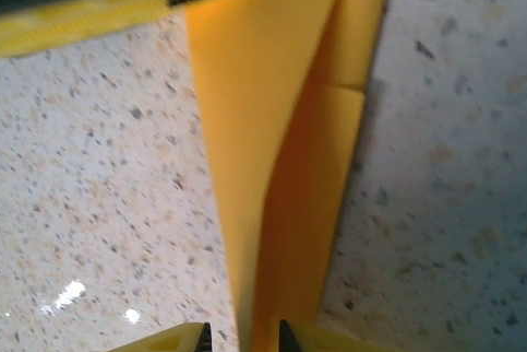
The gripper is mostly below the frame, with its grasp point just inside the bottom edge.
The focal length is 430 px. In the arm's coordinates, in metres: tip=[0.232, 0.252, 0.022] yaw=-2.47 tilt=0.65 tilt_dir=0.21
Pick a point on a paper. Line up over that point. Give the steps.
Paper: pixel (260, 137)
Where the gripper would land: (276, 319)
Gap right in the picture: about -0.004 m
Gap up in the picture: about 0.044 m
Picture right, in the arm's axes = (cos(yaw), sin(yaw)) = (cos(-2.47), sin(-2.47)) = (-0.783, -0.622)
Picture up, in the arm's axes = (-sin(yaw), cos(yaw)) = (0.622, -0.783)
Move = gap right * picture right + gap up * picture up = -0.004 * (-0.783, -0.622) + 0.044 * (0.622, -0.783) = (0.030, -0.032) m
Goal = tip + move = (0.232, 0.252) + (0.030, -0.032) = (0.262, 0.220) m
Length of the move = sqrt(0.030^2 + (-0.032)^2) = 0.044 m
Lined up before moving (within 0.02 m)? 0.044 >= 0.02, so no
